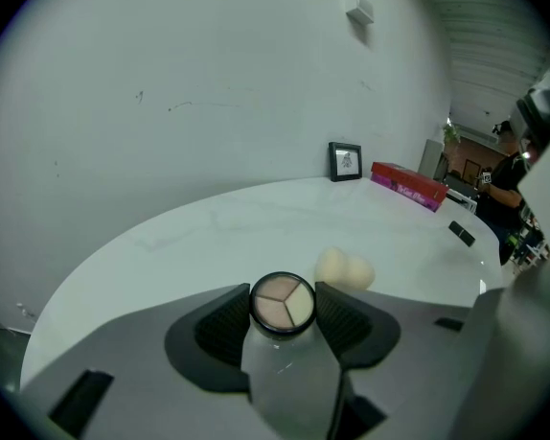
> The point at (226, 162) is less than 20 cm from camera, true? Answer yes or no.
no
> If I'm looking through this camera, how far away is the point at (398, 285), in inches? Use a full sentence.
From where the picture was taken, the point at (398, 285) is about 4.9 in away.
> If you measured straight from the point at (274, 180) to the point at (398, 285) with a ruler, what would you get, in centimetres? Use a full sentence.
Going straight from the point at (274, 180) to the point at (398, 285) covers 32.6 cm.
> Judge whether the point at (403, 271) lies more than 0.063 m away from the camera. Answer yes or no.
yes
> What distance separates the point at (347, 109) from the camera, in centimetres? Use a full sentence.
The point at (347, 109) has a depth from the camera of 33.4 cm.
